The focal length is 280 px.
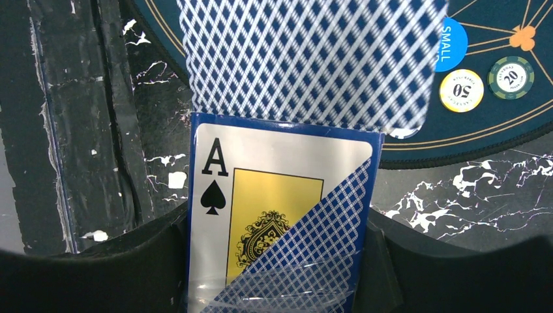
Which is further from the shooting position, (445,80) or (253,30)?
(445,80)

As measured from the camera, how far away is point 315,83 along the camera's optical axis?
0.091 m

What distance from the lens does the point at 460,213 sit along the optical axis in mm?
279

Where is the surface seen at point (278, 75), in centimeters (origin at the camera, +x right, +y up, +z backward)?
(0.0, 2.7, -9.2)

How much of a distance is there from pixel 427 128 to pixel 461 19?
0.344ft

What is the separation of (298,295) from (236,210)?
37mm

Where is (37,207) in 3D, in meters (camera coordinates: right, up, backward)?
(-0.259, -0.051, -0.302)

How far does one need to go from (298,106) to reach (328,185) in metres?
0.028

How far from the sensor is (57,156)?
29.8 cm

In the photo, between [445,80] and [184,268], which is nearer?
[184,268]

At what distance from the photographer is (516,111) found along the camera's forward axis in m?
0.265

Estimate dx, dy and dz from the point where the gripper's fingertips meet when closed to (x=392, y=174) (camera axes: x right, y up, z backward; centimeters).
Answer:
(11.6, 0.4, -13.1)

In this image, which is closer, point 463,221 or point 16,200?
point 463,221

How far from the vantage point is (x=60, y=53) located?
293 millimetres

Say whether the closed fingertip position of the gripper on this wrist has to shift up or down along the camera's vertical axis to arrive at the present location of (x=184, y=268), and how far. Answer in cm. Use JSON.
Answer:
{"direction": "down", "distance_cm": 2.1}

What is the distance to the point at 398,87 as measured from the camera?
0.273 ft

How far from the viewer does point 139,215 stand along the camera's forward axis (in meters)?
0.301

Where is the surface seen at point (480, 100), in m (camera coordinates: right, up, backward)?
(0.194, 0.056, -0.266)

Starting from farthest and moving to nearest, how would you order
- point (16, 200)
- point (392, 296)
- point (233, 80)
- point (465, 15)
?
point (16, 200)
point (465, 15)
point (233, 80)
point (392, 296)

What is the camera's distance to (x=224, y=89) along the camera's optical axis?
0.096m

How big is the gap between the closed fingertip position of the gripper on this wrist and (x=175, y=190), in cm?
17.8

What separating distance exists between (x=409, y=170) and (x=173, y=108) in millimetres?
245

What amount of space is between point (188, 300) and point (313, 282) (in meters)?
0.047

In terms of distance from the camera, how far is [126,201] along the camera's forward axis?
302mm

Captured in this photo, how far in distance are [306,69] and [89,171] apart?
30.0 centimetres

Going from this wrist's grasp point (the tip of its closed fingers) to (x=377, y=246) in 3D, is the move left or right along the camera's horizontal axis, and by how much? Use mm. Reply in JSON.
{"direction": "right", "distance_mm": 32}

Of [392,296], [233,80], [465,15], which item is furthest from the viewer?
[465,15]
